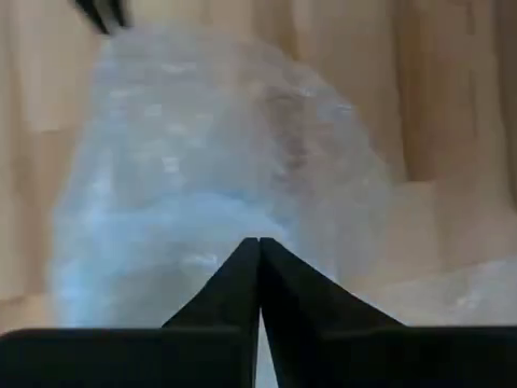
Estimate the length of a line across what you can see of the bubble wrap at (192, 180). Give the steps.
True size ≈ 20.5 cm
Opposite edges: (71, 174), (388, 191)
Apparent size = sqrt((388 - 71)^2 + (191 - 174)^2) = 317 px
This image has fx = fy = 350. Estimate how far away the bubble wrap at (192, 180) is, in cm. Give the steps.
Depth = focal length * true size / apparent size = 350 * 20.5 / 317 = 22.6 cm
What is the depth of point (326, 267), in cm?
23.2
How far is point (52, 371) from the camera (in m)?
0.035
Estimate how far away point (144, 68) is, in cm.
21.8
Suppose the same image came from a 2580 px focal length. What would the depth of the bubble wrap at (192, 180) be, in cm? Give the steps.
Depth = focal length * true size / apparent size = 2580 * 20.5 / 317 = 166.8 cm
